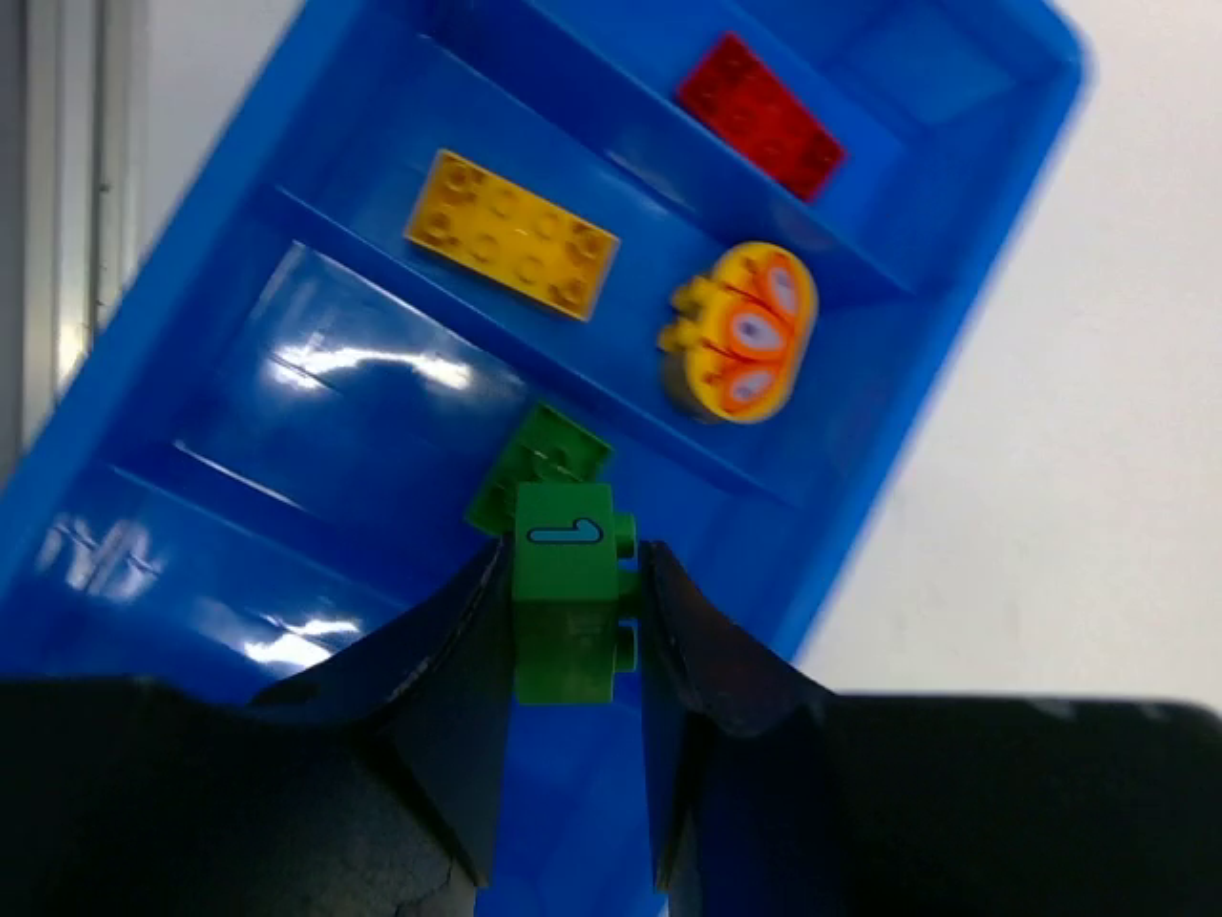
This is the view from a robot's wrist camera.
To pick up the yellow brick at (482, 220), how wide is it across?
1. 3.1 centimetres
2. 1.9 centimetres
3. 8.3 centimetres
4. 5.1 centimetres
Answer: 1
How far does the blue bin at (249, 482) sit from the yellow brick at (482, 220)?
1. 8.2 centimetres
2. 11.5 centimetres
3. 4.2 centimetres
4. 5.9 centimetres
Answer: 2
What is the depth value of the blue bin at (249, 482)?
1. 48.5 centimetres
2. 189.2 centimetres
3. 24.6 centimetres
4. 95.8 centimetres
Answer: 3
